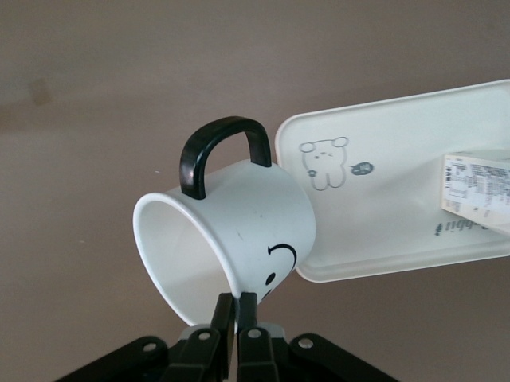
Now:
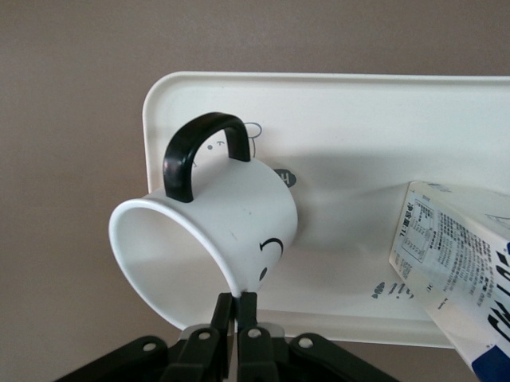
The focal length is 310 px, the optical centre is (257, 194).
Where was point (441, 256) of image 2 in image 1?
[478, 189]
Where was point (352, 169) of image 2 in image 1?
[407, 153]
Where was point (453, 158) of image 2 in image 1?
[467, 134]
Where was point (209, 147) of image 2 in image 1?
[316, 157]
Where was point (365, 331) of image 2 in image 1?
[436, 259]
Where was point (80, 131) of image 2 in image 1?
[229, 164]
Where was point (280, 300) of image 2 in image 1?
[375, 251]
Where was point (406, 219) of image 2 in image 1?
[447, 177]
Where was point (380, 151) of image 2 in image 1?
[422, 139]
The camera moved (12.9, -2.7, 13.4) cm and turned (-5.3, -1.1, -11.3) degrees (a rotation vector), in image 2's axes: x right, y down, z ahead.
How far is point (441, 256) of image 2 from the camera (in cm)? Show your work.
Match in image 1: (478, 189)
Lens distortion: small
Corrected for the turn = (478, 189) rotated by (5.3, 1.1, 11.3) degrees = (486, 205)
Disparity in y = 205 - 256 = -51 px
Pixels from centre = 205 - 194 = 11 px
Depth = (focal length · move down - pixels from centre · move ahead) / disparity = (310 · (-2.7) - 11 · 13.4) / (-51) = (-837 - 147.4) / (-51) = -984.4 / (-51) = 19.3 cm
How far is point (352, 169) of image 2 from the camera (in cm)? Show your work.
Match in image 1: (407, 153)
Lens distortion: small
Corrected for the turn = (407, 153) rotated by (5.3, 1.1, 11.3) degrees = (424, 155)
Disparity in x = 424 - 352 = 72 px
Pixels from centre = 424 - 257 = 167 px
Depth = (focal length · move right - pixels from centre · move ahead) / disparity = (310 · 12.9 - 167 · 13.4) / 72 = (3999 - 2237.8) / 72 = 1761.2 / 72 = 24.5 cm
